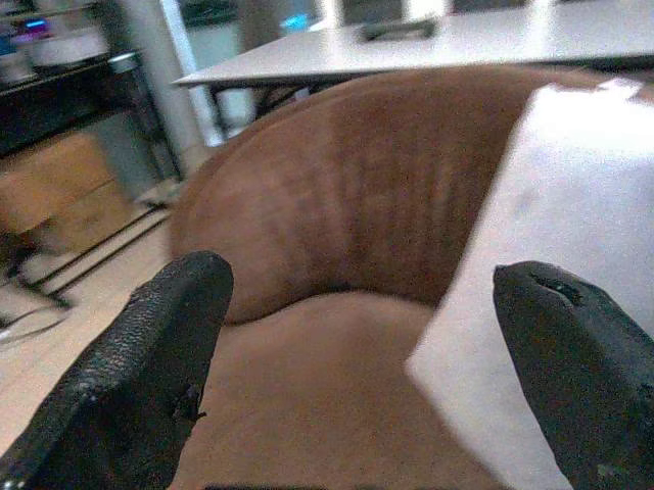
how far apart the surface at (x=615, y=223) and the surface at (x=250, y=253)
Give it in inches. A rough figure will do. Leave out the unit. 21
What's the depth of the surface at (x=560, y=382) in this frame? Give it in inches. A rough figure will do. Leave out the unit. 3
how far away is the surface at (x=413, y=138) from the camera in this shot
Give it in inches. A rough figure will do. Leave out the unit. 26
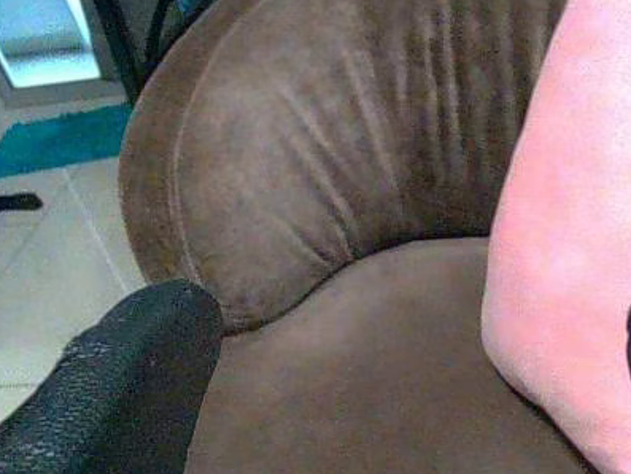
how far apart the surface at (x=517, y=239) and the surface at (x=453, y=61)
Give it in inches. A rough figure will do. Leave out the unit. 11
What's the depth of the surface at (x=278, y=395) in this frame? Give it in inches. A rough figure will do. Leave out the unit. 26
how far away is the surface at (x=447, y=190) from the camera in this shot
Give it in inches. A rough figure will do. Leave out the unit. 31
